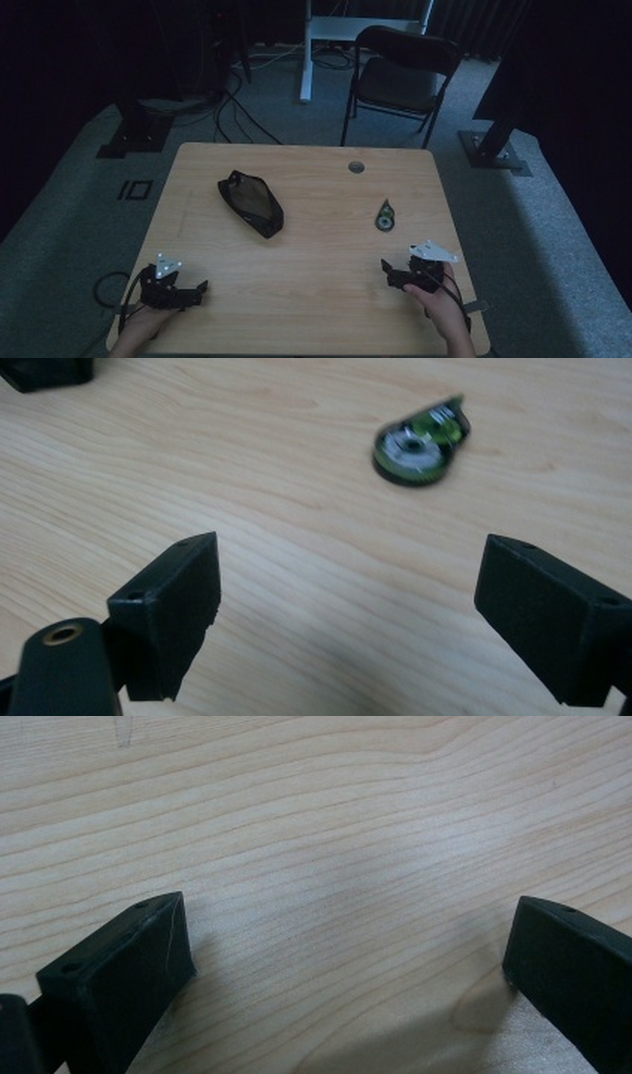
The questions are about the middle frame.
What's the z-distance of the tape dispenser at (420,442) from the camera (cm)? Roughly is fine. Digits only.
20

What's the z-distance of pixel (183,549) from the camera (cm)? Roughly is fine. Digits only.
8

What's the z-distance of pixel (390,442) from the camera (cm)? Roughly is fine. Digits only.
20

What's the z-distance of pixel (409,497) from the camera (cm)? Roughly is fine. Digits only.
19

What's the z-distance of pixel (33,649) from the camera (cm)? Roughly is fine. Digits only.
6

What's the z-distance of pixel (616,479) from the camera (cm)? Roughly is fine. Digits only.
20

